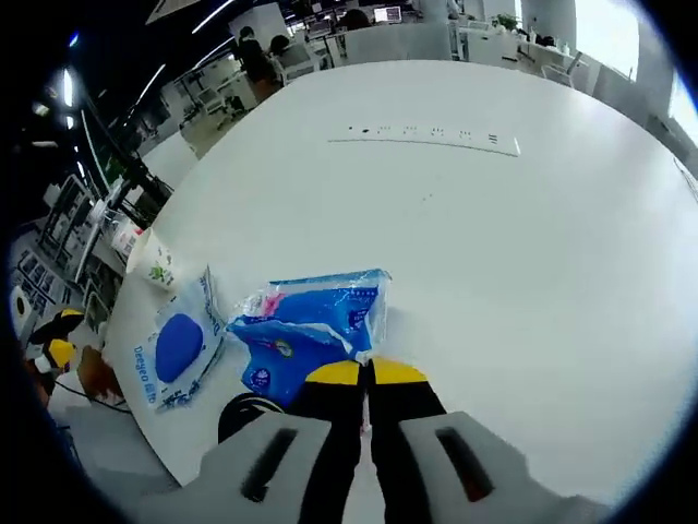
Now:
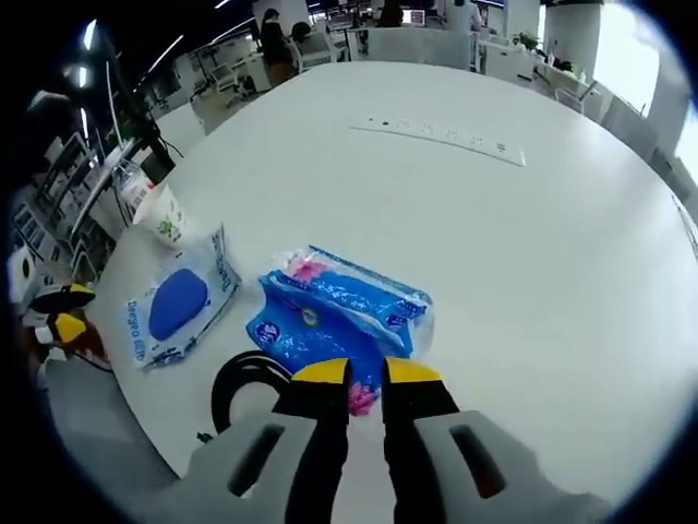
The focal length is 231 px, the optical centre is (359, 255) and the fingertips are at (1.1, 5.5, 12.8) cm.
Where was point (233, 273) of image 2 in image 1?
[220, 319]
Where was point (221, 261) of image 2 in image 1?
[209, 305]
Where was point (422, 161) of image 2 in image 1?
[407, 167]
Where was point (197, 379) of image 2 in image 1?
[204, 418]
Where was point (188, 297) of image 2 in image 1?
[185, 341]
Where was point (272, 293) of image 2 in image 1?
[246, 338]
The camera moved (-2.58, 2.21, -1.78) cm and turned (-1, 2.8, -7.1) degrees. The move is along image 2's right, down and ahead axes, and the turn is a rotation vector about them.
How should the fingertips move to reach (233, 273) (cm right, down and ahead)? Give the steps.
Match in image 1: (220, 319)
Lens distortion: too large to triangulate
Depth: about 19.3 cm
Right of the camera: about -11.9 cm
Down from the camera: about 1.7 cm
From the fingertips = (right, down, depth) - fingertips = (-11.9, 1.7, 19.3) - (1.1, 5.5, 12.8) = (-13.0, -3.8, 6.5) cm
Is that point where the fingertips would close? no
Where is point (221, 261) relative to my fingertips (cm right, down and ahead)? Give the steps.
Match in image 1: (209, 305)
Lens distortion: too large to triangulate
Depth: about 20.5 cm
Right of the camera: about -14.1 cm
Down from the camera: about 0.6 cm
From the fingertips = (right, down, depth) - fingertips = (-14.1, 0.6, 20.5) - (1.1, 5.5, 12.8) = (-15.2, -4.9, 7.7) cm
Is that point where the fingertips would close? no
